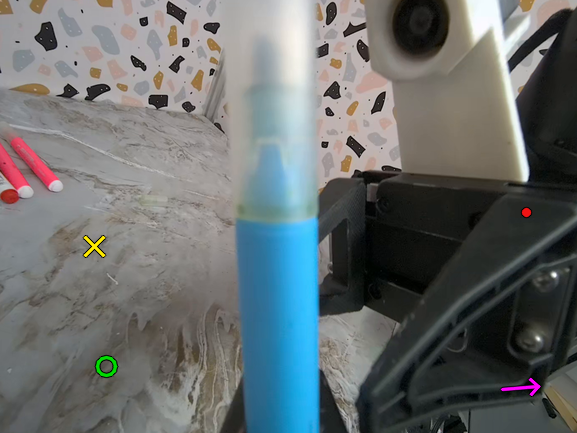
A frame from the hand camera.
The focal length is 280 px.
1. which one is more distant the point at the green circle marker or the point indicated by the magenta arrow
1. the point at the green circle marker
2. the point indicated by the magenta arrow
1
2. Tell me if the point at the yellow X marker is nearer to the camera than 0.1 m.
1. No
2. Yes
1
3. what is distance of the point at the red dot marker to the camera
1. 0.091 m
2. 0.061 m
1
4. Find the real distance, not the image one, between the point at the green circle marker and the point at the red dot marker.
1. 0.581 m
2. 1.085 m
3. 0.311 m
3
